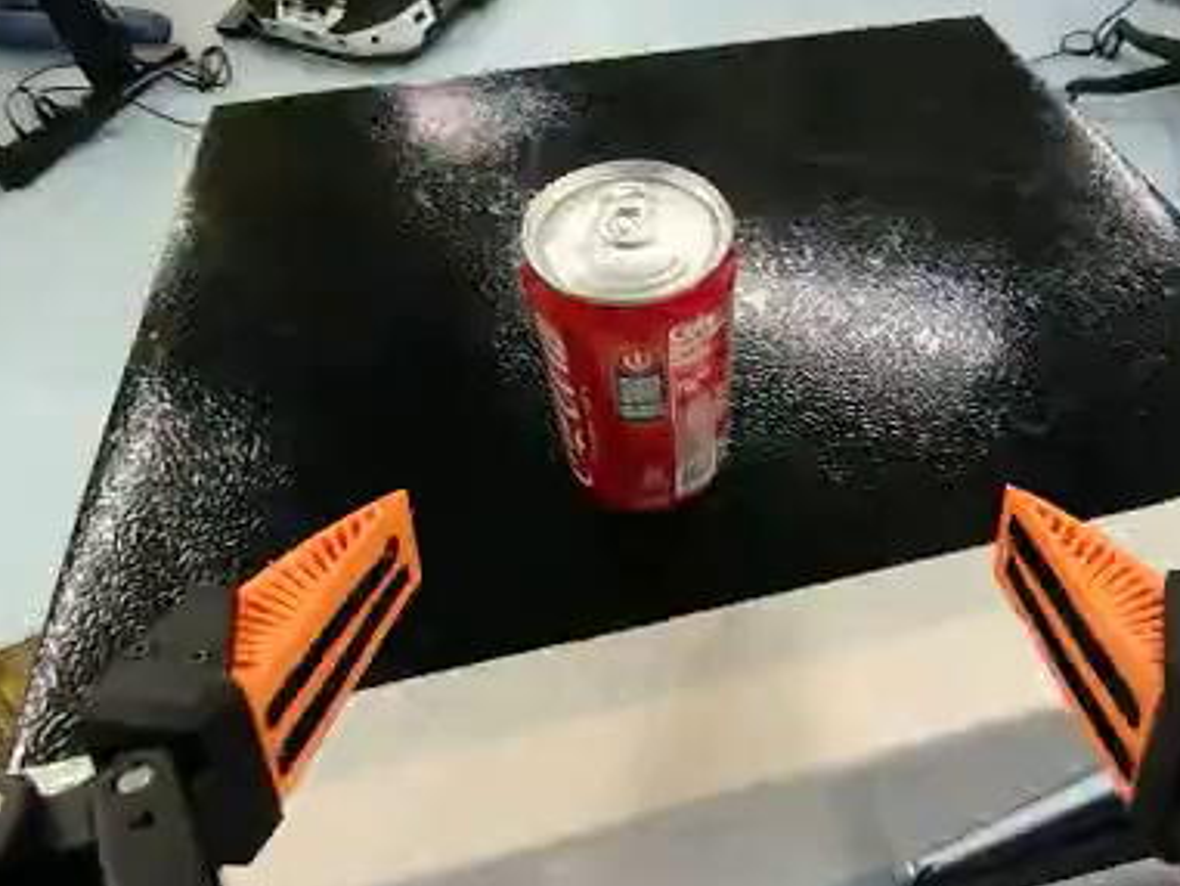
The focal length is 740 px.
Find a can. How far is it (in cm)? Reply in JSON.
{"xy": [630, 240], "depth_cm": 18.6}
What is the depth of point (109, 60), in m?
1.723
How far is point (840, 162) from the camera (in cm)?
38.2
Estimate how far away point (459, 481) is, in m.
0.262
